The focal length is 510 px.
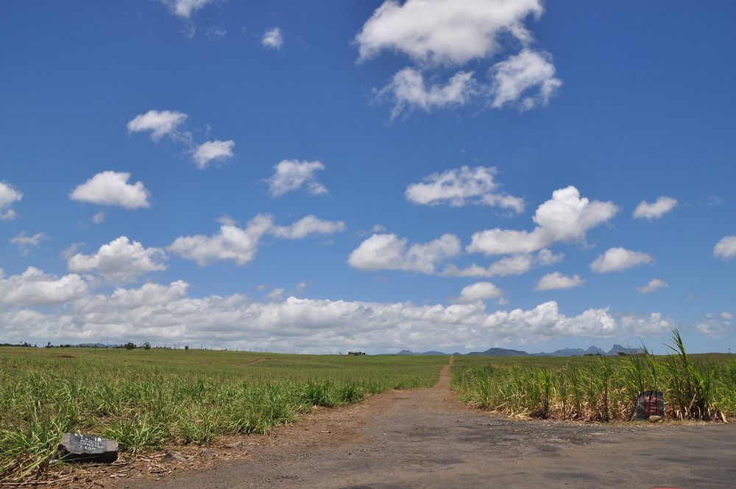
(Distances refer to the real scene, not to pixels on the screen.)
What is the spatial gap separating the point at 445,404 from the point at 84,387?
15185mm

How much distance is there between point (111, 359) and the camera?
5319 cm

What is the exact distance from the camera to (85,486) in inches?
287

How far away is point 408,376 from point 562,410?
130 feet

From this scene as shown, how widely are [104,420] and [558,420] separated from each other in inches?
467

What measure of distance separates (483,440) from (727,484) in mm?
5124

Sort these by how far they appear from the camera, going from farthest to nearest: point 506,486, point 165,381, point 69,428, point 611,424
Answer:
point 165,381
point 611,424
point 69,428
point 506,486

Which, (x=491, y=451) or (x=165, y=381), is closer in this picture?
(x=491, y=451)

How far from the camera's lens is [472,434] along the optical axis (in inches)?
460

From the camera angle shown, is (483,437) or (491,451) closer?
(491,451)

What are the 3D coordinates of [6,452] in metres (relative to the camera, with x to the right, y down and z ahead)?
(-5.31, 3.05, 7.53)

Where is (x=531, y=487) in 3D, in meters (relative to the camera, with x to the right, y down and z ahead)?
(1.99, 2.96, 6.27)

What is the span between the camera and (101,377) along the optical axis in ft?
74.0

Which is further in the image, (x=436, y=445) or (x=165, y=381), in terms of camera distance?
(x=165, y=381)

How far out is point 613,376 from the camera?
15.5 m

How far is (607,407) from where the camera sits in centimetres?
1451

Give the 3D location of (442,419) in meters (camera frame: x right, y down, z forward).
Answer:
(2.32, 5.44, 15.95)

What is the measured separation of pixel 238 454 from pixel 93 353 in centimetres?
8147

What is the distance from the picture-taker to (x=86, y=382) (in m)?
17.6

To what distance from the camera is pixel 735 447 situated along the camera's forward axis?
8.83 metres

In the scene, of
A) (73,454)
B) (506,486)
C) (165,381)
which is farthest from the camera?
(165,381)

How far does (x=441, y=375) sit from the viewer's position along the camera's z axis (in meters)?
68.6

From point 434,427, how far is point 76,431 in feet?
27.3
